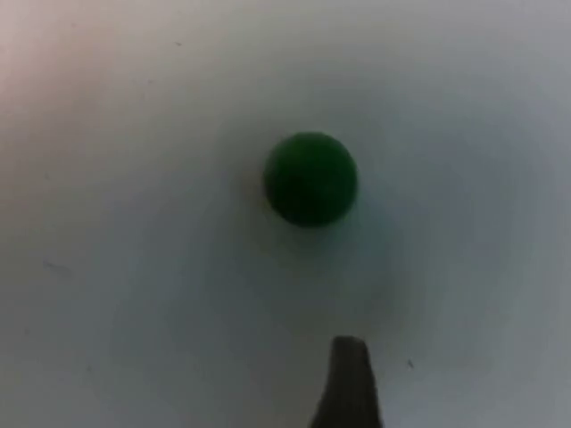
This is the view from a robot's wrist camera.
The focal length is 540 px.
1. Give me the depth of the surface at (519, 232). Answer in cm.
27.9 cm
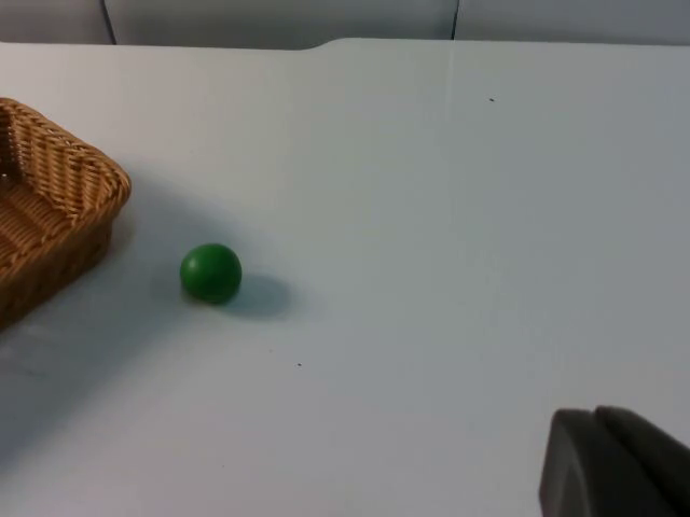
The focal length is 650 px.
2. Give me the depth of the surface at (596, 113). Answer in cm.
66.5 cm
